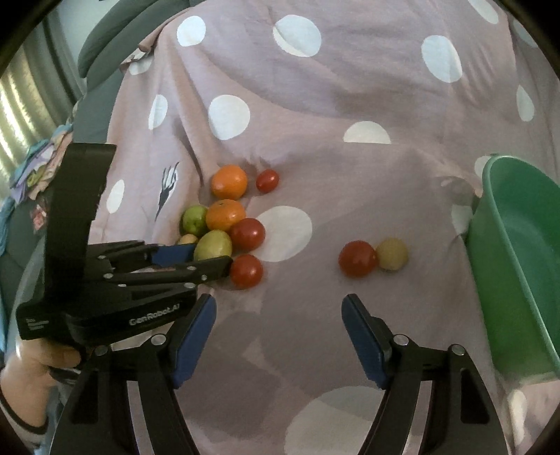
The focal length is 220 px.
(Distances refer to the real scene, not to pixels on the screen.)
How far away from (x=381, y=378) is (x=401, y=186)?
18.1 cm

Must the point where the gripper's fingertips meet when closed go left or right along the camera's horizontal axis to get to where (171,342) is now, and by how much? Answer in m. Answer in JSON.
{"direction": "left", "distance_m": 0.041}

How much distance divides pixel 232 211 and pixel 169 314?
0.413 ft

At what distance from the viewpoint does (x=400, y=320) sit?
0.118m

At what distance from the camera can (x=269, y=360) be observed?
0.414 feet

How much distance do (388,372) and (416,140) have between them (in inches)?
11.59

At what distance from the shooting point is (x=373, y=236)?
0.175 meters

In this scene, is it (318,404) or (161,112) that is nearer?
(318,404)

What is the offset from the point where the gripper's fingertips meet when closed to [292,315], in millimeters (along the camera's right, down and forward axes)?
(9, 20, 22)

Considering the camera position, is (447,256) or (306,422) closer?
(306,422)

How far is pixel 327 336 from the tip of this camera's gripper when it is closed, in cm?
4.2

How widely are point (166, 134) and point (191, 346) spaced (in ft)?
1.077

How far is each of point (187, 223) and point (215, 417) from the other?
188 millimetres

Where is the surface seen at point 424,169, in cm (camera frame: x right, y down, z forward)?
(14.8, -7.1, 17.4)

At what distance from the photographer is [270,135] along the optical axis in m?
0.261

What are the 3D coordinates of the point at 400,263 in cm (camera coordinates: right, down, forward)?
(9.2, 1.8, 14.3)

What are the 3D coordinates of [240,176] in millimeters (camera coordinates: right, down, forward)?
(-46, -74, 245)

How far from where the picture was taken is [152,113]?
29.9 cm

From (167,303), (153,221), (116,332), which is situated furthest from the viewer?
(153,221)

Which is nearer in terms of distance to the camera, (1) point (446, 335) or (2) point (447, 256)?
(1) point (446, 335)

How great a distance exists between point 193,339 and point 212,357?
0.071 m

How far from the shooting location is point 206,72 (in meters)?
0.242

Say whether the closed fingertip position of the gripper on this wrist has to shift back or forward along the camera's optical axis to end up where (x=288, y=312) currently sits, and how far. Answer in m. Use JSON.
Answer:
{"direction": "forward", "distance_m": 0.025}

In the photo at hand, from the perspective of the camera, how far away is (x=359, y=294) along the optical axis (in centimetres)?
14.7

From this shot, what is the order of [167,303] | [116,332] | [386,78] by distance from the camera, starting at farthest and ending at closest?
[386,78] > [167,303] > [116,332]

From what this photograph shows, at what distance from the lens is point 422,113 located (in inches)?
8.21

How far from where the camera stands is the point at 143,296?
0.099m
